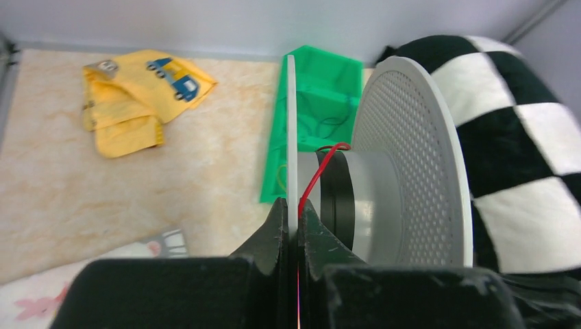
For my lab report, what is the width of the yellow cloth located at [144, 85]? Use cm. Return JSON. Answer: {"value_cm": 25.2}
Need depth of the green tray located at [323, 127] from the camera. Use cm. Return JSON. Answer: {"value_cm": 66.8}
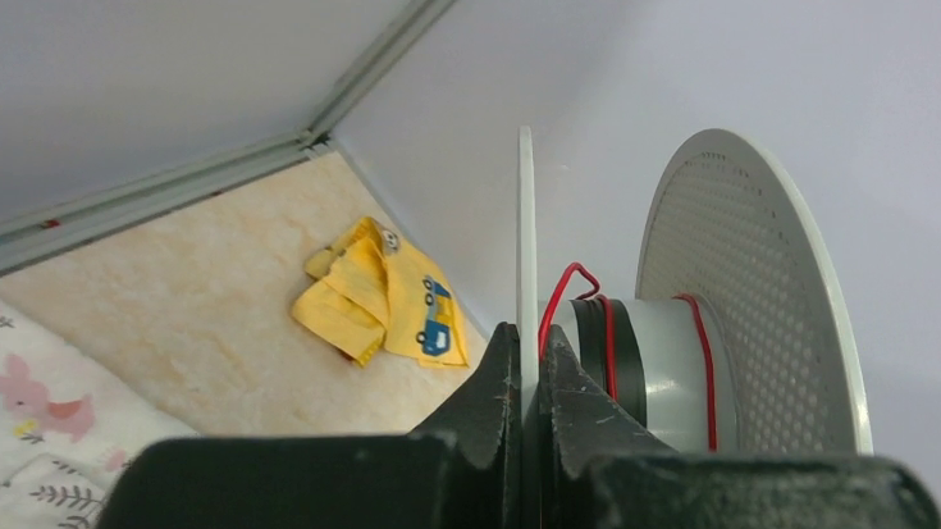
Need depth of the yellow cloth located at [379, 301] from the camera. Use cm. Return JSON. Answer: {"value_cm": 68.5}
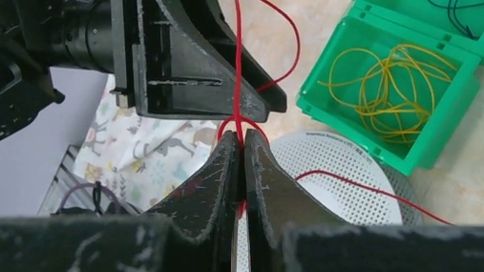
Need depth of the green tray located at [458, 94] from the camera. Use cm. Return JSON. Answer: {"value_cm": 35.1}
